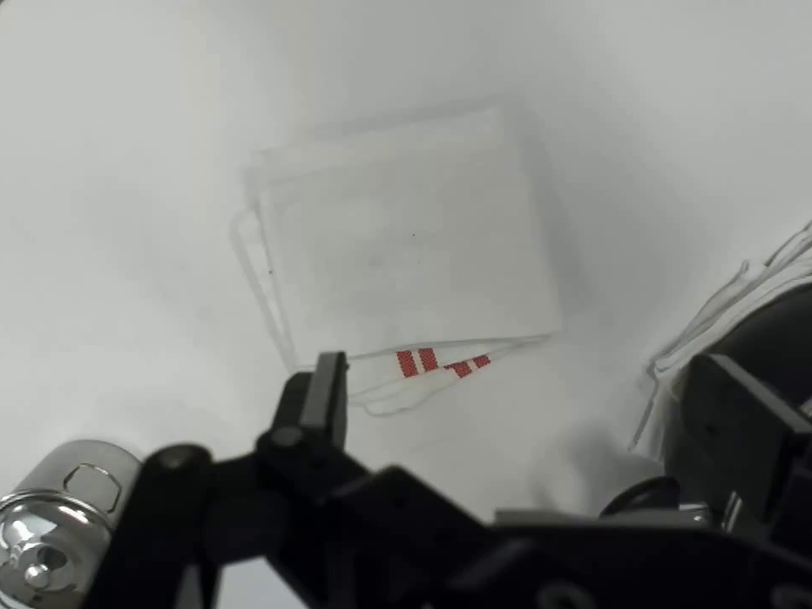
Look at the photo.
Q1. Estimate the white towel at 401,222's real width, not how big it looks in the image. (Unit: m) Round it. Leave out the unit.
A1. 0.17

